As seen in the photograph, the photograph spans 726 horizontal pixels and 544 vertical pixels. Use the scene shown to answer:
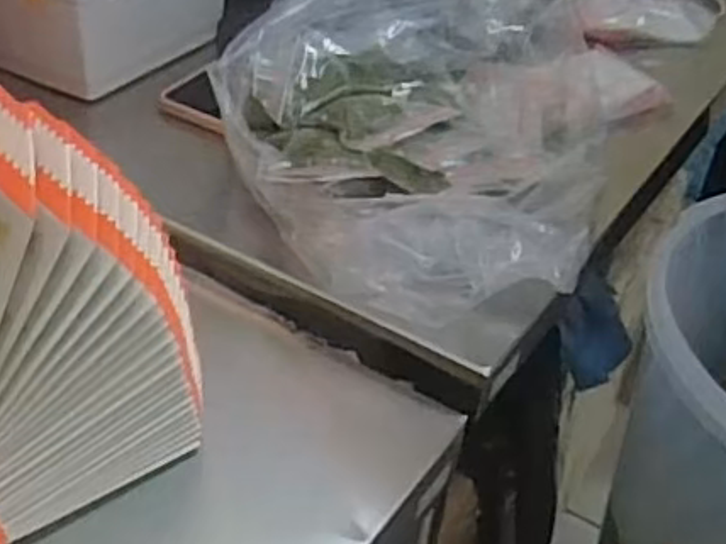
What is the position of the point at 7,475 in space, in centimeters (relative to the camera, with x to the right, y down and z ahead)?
(-15.7, 9.0, 43.0)

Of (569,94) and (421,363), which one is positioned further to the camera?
(569,94)

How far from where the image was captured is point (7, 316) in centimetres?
39.0

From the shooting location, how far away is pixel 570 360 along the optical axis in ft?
3.182

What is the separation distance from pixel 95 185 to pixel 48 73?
0.367m

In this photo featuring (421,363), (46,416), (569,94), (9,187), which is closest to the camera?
(9,187)

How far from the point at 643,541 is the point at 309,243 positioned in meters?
0.311

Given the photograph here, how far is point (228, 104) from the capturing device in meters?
0.642

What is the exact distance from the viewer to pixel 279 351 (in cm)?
62.0

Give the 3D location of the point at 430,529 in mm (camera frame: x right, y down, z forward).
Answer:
(52, 198, 743)

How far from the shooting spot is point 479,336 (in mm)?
579

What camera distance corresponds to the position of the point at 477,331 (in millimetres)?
580

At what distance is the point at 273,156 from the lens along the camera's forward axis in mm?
607

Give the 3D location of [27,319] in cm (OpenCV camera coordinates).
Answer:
(-13.5, 1.9, 39.6)

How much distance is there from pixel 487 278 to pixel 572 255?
0.058 metres

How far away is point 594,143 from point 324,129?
18.9 centimetres

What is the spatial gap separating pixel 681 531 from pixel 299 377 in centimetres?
26.3

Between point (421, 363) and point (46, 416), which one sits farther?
point (421, 363)

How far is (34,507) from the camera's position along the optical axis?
453 mm

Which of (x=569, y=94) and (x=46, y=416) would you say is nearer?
(x=46, y=416)

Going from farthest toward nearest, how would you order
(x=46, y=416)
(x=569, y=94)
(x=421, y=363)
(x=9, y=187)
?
(x=569, y=94) → (x=421, y=363) → (x=46, y=416) → (x=9, y=187)

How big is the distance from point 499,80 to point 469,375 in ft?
0.838

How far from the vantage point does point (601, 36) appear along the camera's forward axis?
92.6 cm
